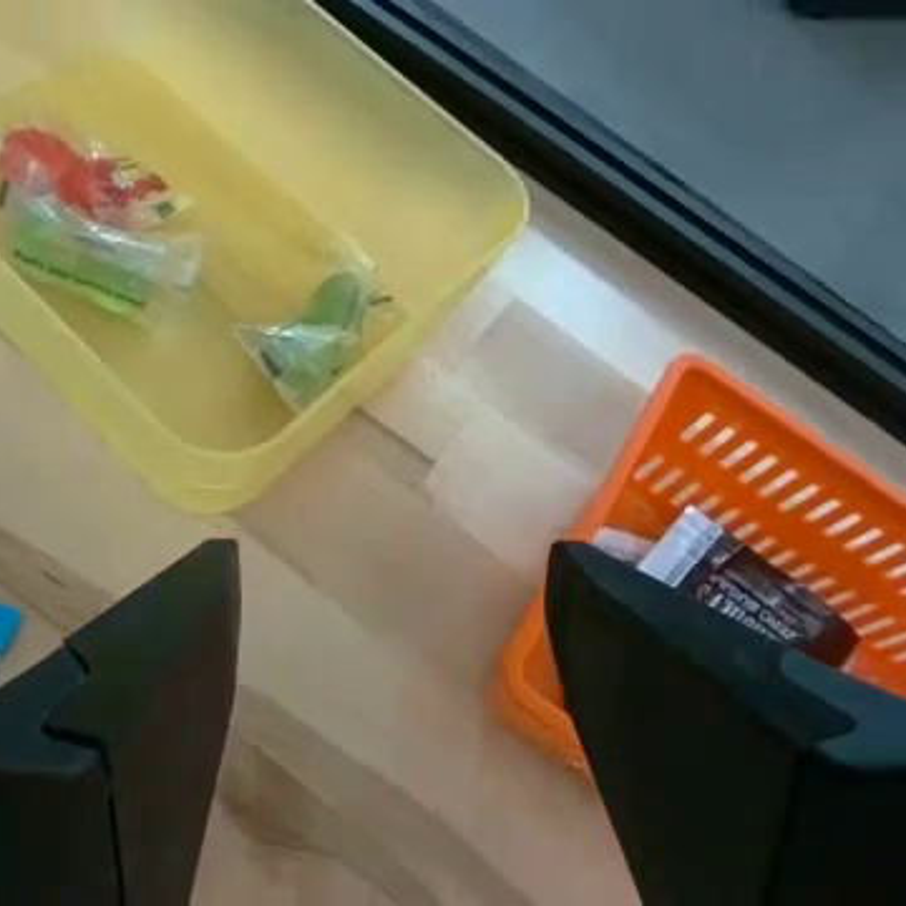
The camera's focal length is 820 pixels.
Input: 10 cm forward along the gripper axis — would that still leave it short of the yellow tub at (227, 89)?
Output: Yes
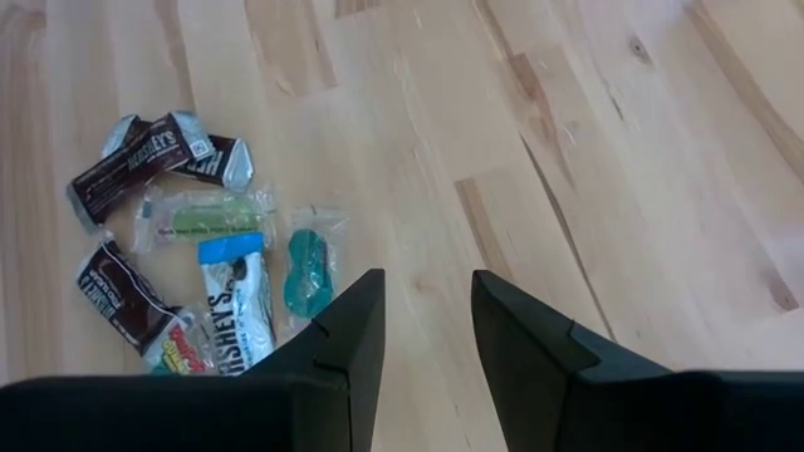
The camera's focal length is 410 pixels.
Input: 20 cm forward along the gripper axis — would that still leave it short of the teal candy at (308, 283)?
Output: No
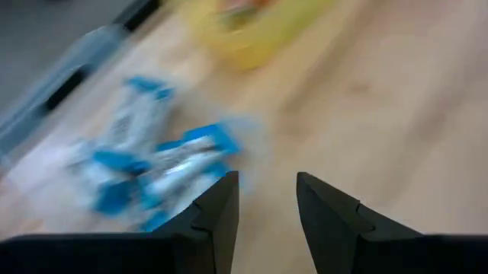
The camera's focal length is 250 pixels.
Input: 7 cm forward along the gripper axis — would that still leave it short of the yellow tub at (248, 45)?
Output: Yes
